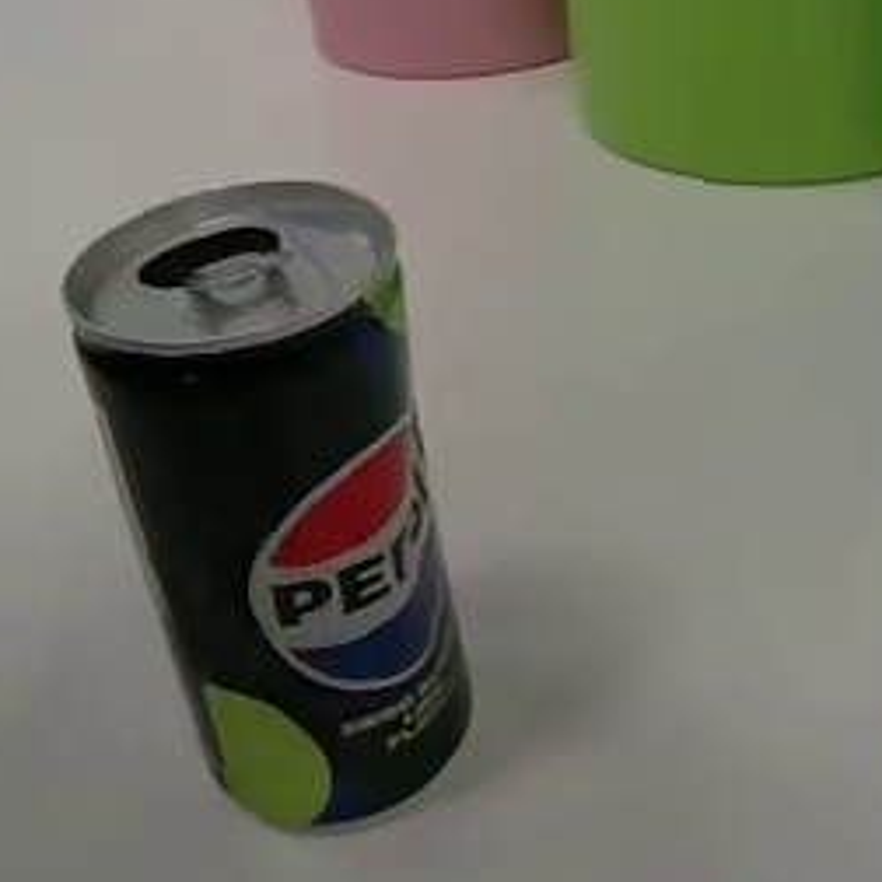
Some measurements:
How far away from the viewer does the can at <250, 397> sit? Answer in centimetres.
Looks like 19.8 cm.
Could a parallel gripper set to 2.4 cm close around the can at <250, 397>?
no
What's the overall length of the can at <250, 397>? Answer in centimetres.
About 11.1 cm.
